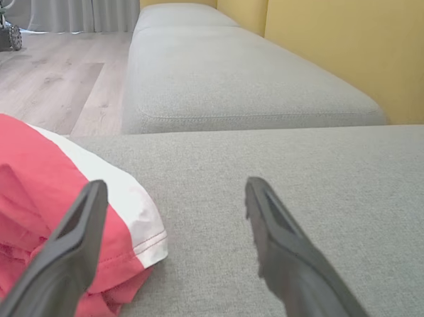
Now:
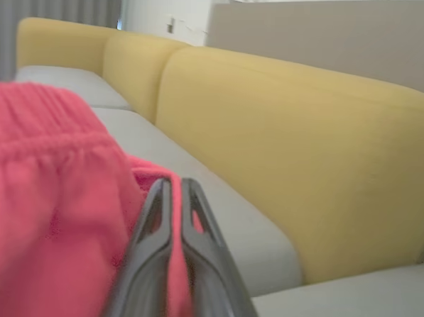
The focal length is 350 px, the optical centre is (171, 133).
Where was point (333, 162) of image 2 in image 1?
out of view
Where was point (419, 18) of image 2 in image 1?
out of view
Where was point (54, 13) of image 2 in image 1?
out of view
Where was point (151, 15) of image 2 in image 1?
out of view
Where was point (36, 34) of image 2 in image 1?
out of view
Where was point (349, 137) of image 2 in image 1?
out of view
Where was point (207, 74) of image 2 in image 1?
out of view
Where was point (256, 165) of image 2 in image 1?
[354, 45]
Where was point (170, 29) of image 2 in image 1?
out of view
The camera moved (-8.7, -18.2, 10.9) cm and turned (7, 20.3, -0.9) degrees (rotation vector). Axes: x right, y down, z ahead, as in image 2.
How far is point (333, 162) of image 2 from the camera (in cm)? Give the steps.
Same point in image 1: out of view, so can't triangulate
Depth by eye ~ 68.4 cm
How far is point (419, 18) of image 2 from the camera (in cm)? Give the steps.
Same point in image 1: out of view, so can't triangulate
Depth by eye ~ 82.8 cm
